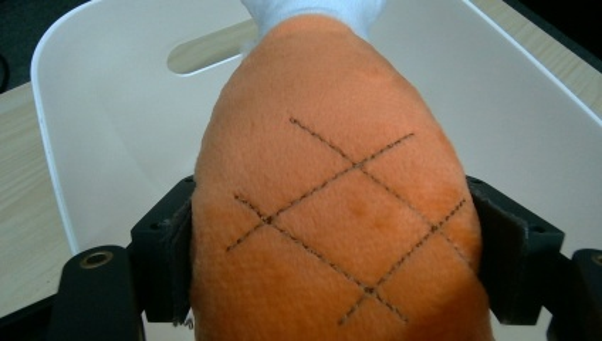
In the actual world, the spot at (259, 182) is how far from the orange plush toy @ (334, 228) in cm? 1.8 centimeters
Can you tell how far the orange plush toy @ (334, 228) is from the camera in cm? 6.1 centimeters
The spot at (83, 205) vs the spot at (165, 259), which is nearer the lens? The spot at (165, 259)
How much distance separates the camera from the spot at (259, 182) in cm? 6.5 centimeters
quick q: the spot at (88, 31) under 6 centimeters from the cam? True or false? False
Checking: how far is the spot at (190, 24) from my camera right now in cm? 16.8 centimeters
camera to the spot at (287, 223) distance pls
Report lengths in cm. 6.2 centimeters
